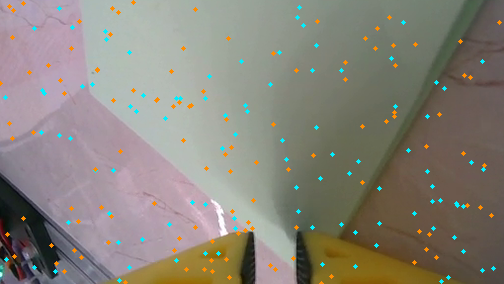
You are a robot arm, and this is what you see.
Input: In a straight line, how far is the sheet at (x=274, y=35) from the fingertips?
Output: 0.052 m
